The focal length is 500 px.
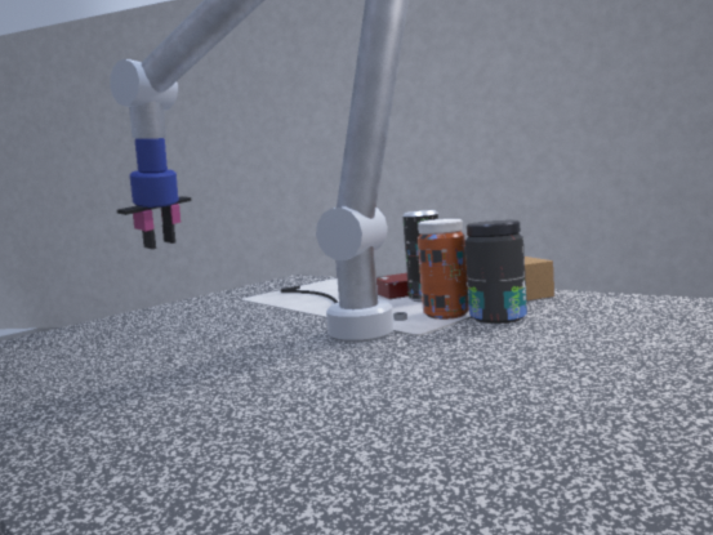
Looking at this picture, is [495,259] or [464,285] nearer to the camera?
[495,259]

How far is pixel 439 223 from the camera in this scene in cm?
63.0

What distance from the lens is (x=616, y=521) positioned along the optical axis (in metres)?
0.253

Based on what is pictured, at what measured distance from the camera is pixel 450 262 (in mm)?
633

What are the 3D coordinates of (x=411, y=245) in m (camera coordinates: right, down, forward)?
(0.082, -0.033, 0.750)

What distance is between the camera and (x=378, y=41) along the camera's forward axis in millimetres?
522

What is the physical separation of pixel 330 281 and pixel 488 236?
18.72 inches

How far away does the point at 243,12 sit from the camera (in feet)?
1.963

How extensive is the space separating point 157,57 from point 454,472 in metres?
0.607

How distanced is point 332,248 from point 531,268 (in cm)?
30.4

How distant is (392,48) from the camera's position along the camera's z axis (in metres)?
0.527

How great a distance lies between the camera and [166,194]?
28.19 inches

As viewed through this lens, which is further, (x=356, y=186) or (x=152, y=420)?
(x=356, y=186)

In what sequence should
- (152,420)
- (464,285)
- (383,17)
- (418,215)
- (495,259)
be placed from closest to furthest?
(152,420), (383,17), (495,259), (464,285), (418,215)

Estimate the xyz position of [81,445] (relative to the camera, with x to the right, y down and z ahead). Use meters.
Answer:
(-0.206, 0.133, 0.374)

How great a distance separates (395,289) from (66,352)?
18.49 inches

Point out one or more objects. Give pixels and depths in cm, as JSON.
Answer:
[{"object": "jar", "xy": [442, 268], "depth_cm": 63.5}]

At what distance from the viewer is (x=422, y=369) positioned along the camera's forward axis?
48.2 cm
